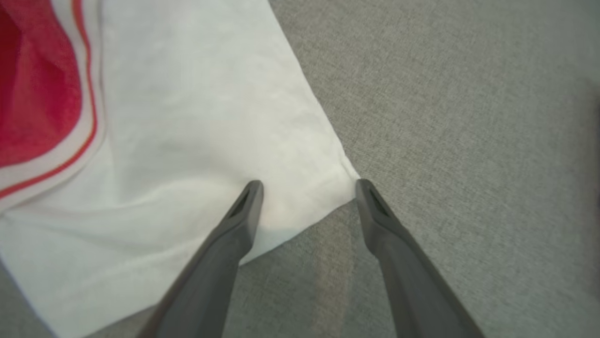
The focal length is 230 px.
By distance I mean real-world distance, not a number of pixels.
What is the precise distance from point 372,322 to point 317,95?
10.6 centimetres

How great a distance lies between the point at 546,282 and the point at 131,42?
9.31 inches

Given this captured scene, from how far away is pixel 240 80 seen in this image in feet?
0.36

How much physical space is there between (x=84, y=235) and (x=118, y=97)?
6.0cm

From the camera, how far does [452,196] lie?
11.3 centimetres

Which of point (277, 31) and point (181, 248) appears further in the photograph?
point (277, 31)

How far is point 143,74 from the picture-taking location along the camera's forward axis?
102 millimetres

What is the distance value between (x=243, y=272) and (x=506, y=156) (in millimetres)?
148

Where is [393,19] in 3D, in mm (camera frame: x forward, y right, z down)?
(133, 56, -88)

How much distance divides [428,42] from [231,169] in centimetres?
13.3

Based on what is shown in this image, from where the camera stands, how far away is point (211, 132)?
0.10 meters

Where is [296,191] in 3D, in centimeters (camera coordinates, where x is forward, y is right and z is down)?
(10.4, -0.1, 1.0)

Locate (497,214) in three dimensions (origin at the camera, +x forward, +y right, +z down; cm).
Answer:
(11.5, 10.2, 2.3)

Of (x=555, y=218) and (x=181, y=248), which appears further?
(x=555, y=218)

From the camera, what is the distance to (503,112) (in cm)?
13.0

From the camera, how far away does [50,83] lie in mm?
93

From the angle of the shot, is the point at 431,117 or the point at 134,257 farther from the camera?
the point at 431,117

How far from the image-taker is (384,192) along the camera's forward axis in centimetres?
10.9

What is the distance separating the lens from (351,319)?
9.7 cm

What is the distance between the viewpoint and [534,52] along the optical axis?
14.9cm

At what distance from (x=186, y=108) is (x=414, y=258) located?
106 mm
